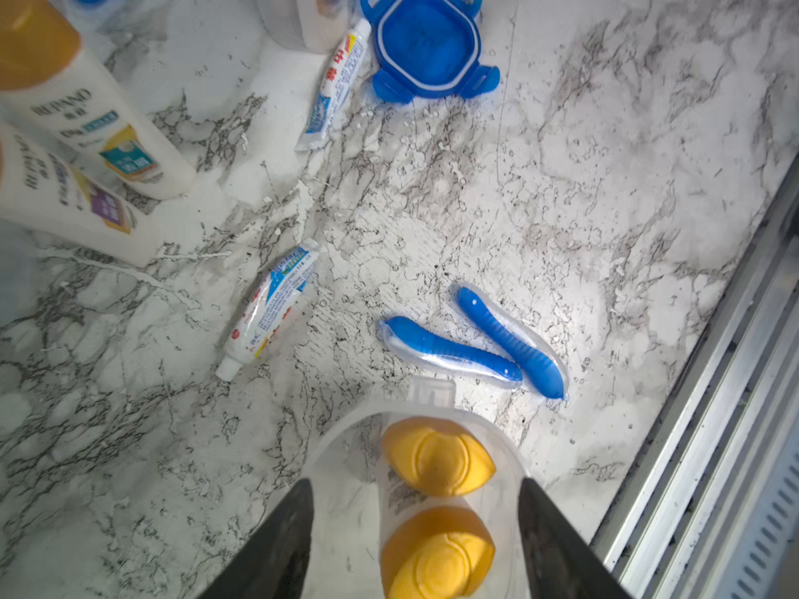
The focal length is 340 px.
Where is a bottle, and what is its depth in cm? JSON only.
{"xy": [9, 42], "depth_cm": 12.0}
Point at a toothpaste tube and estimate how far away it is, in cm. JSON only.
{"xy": [282, 283], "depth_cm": 21.7}
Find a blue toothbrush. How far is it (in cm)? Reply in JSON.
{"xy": [542, 371], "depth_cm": 23.2}
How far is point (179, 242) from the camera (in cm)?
22.1
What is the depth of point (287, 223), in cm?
23.3
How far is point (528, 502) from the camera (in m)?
0.085
